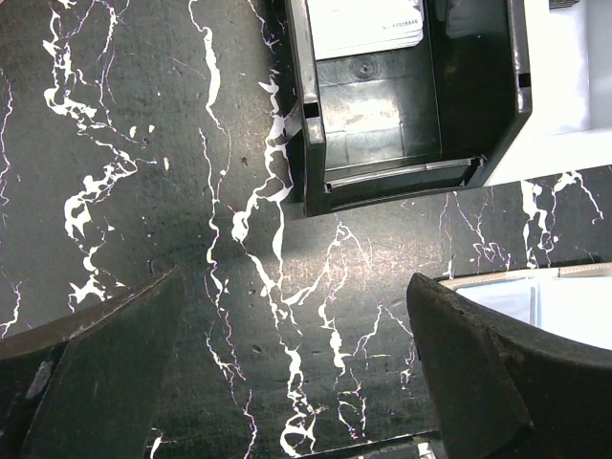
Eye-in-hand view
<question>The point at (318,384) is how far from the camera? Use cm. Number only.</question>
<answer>28.2</answer>
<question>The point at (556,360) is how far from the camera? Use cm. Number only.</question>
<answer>6.4</answer>
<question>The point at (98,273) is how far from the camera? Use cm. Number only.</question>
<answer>25.0</answer>
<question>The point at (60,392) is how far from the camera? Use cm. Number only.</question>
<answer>7.3</answer>
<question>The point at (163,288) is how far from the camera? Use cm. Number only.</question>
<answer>12.7</answer>
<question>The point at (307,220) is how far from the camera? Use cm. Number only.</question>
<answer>26.4</answer>
